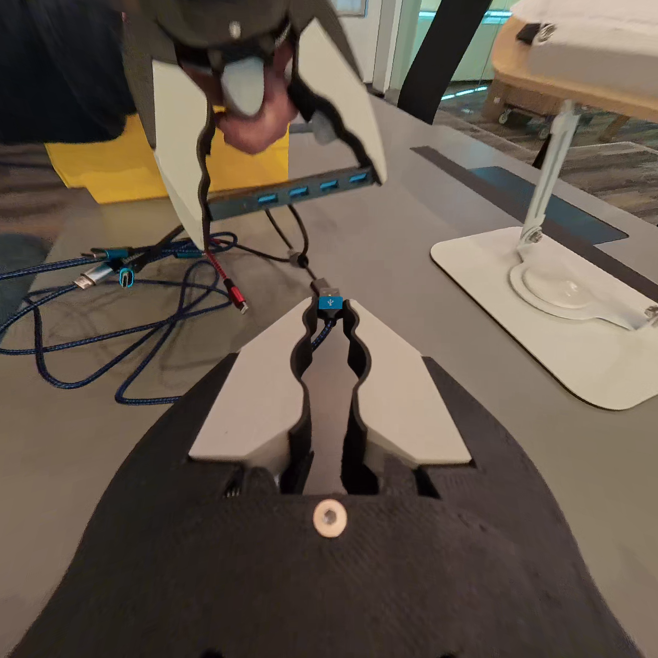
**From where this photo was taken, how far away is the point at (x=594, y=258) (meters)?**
Approximately 0.329 m.

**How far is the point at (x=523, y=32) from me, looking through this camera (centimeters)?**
Close to 21.8 cm.

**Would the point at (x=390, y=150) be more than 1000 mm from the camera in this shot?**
nope

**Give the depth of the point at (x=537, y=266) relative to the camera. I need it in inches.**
The camera is 11.7 in from the point at (x=537, y=266).

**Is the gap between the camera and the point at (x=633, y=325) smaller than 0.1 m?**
nope

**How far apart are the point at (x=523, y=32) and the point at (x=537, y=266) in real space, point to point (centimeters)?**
They're about 19.8 cm apart.

